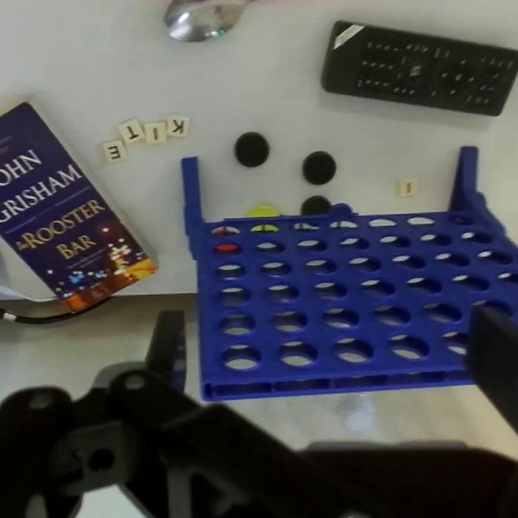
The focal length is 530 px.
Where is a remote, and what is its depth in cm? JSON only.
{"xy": [421, 69], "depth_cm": 43.9}
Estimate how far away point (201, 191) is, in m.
0.508
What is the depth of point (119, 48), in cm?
43.4
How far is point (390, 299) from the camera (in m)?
0.360
